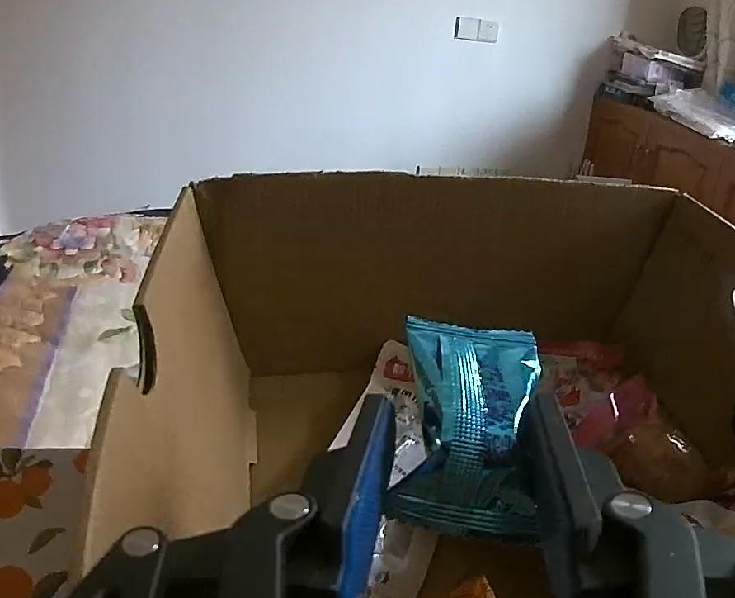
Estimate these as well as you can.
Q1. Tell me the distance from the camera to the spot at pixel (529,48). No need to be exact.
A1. 1.7 m

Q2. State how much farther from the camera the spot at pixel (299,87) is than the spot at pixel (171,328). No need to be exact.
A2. 1.5 m

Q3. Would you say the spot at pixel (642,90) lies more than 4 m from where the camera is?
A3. No

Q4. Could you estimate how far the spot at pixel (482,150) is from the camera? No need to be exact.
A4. 1.9 m

